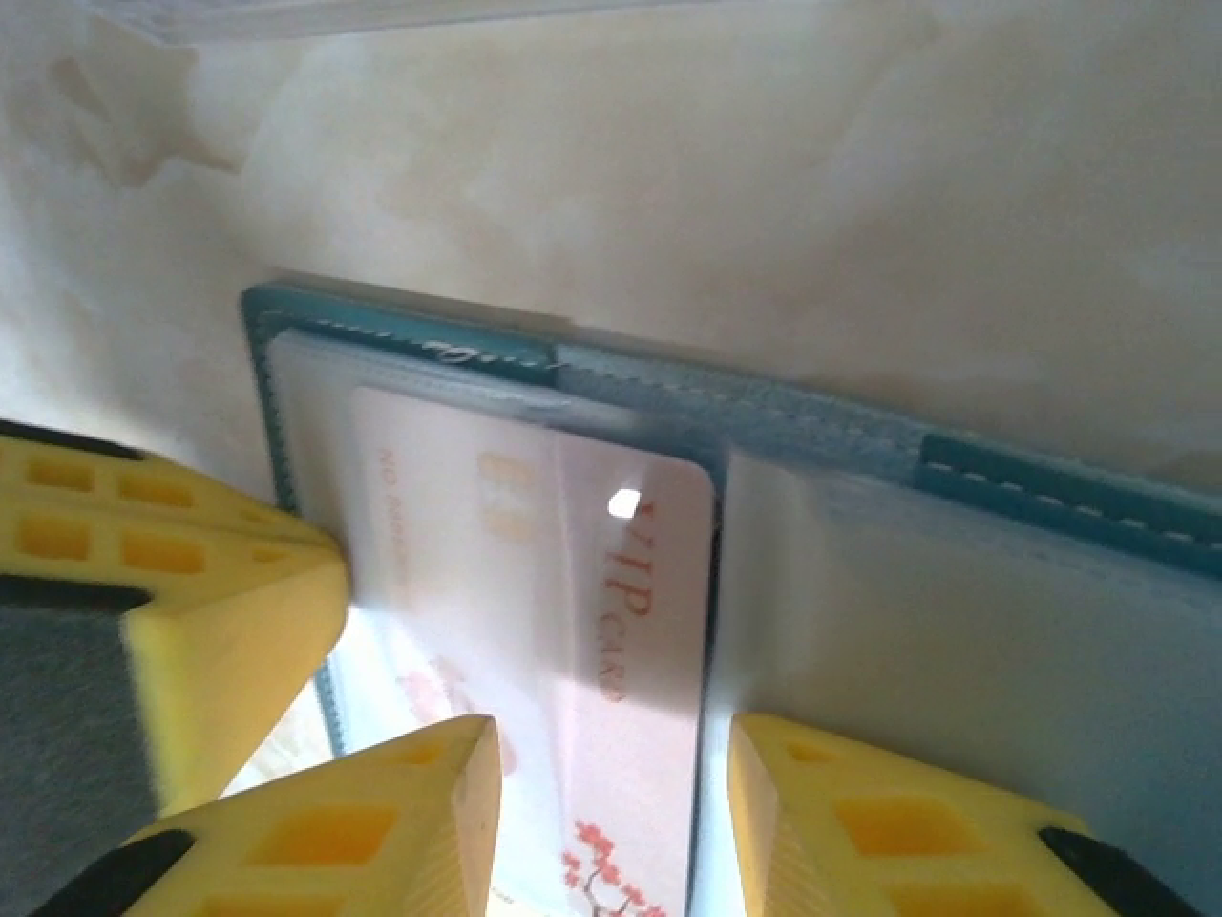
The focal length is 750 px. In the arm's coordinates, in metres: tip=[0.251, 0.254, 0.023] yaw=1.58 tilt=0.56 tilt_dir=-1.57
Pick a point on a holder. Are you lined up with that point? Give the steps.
Holder: pixel (1070, 501)
Going straight down, the gripper lands at: (656, 700)
Error right in the image: about 0.039 m
Error up in the image: about 0.040 m
Image right, in the arm's axes = (cos(yaw), sin(yaw)) = (cos(1.58), sin(1.58)) = (-0.009, 1.000)
Image up, in the arm's axes = (-sin(yaw), cos(yaw)) = (-1.000, -0.009)
Move = error right * image right + error up * image up = 0.039 * (-0.009, 1.000) + 0.040 * (-1.000, -0.009) = (-0.040, 0.039) m
Target = tip + move = (0.251, 0.254) + (-0.040, 0.039) = (0.211, 0.293) m
Length of the move = sqrt((-0.040)^2 + 0.039^2) = 0.056 m
Lined up (within 0.02 m)? 0.056 >= 0.02, so no
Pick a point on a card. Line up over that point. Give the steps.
Card: pixel (573, 554)
Going straight down, the gripper lands at: (656, 700)
Error right in the image: about -0.013 m
Error up in the image: about 0.019 m
Image right, in the arm's axes = (cos(yaw), sin(yaw)) = (cos(1.58), sin(1.58)) = (-0.009, 1.000)
Image up, in the arm's axes = (-sin(yaw), cos(yaw)) = (-1.000, -0.009)
Move = error right * image right + error up * image up = -0.013 * (-0.009, 1.000) + 0.019 * (-1.000, -0.009) = (-0.019, -0.013) m
Target = tip + move = (0.251, 0.254) + (-0.019, -0.013) = (0.232, 0.241) m
Length of the move = sqrt((-0.019)^2 + (-0.013)^2) = 0.023 m
Lined up before the move (within 0.02 m)? 0.023 >= 0.02, so no
